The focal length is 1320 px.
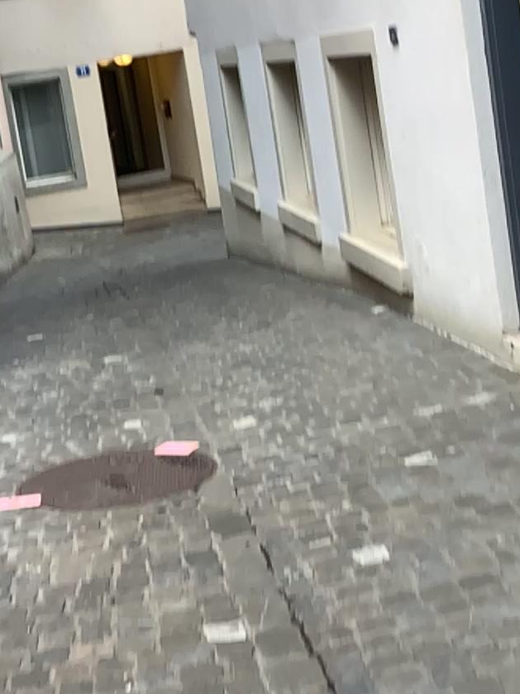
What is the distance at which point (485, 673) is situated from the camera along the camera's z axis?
296 cm

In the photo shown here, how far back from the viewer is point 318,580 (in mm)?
3564

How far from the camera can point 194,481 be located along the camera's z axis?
4.56m

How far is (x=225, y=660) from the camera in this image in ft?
10.5
